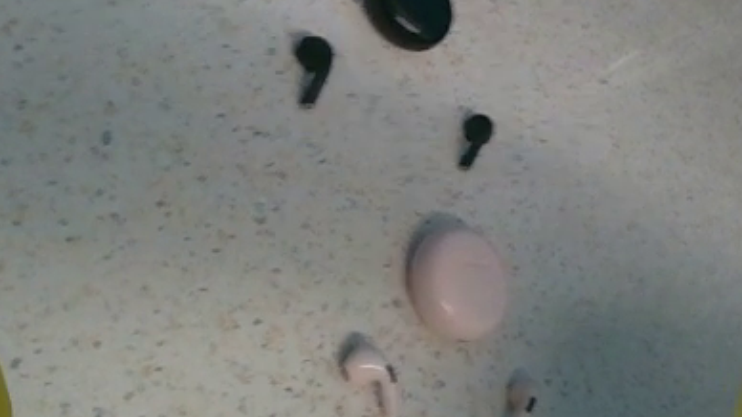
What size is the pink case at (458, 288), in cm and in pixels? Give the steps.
Physical size: about 4.6 cm
Endpoints: (458, 228), (458, 339)
Size in pixels = 339 - 228 = 111 px
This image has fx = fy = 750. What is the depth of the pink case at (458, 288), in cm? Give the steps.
Distance = focal length * physical size / size in pixels = 750 * 4.6 / 111 = 31.1 cm
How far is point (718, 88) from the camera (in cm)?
59.3
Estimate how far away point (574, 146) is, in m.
0.44
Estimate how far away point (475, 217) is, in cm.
36.2
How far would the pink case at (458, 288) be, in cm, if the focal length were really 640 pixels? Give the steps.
Distance = focal length * physical size / size in pixels = 640 * 4.6 / 111 = 26.5 cm
